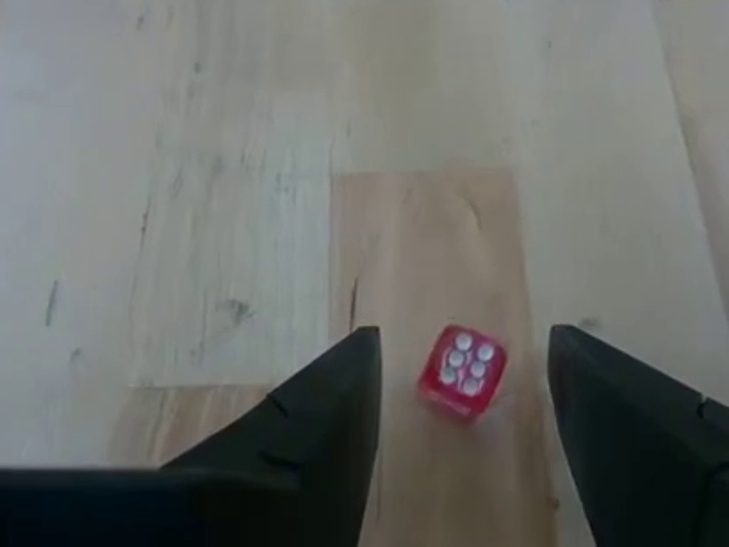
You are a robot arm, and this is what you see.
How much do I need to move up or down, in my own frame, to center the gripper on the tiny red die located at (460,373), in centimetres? Down by 0.5 centimetres.
